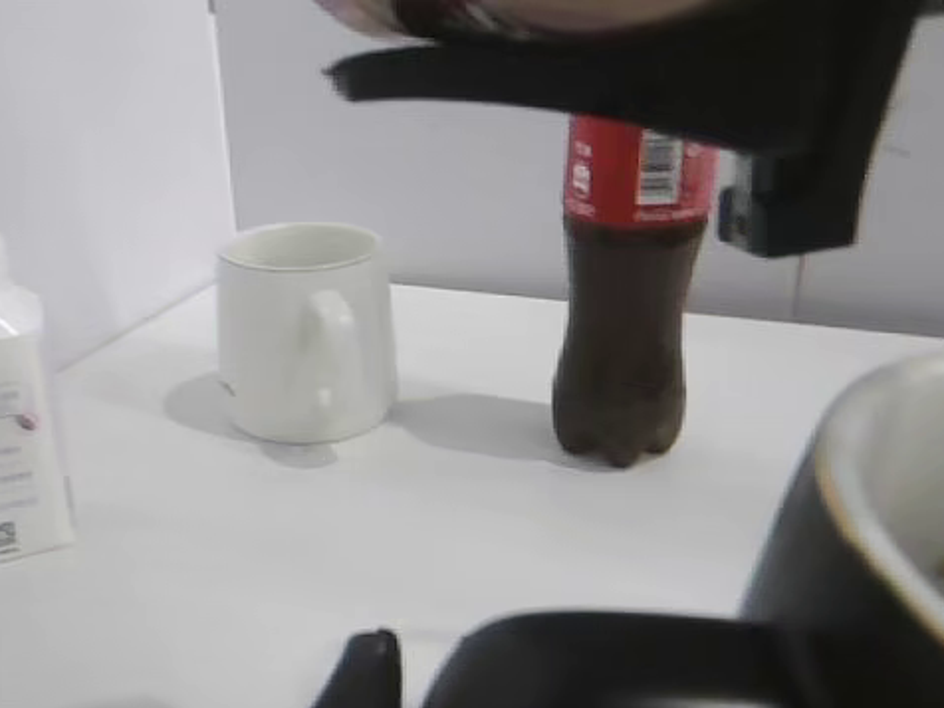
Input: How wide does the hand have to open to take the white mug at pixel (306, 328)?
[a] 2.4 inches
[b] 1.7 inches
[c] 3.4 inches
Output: c
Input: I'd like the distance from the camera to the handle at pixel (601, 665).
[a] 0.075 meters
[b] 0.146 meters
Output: a
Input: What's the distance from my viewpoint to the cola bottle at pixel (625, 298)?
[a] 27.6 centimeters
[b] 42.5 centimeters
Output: b
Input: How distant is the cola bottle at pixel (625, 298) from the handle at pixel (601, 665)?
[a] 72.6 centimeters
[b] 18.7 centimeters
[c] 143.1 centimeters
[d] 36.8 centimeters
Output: d
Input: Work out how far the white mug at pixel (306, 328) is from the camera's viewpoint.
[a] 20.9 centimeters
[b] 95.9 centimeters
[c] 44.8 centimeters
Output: c
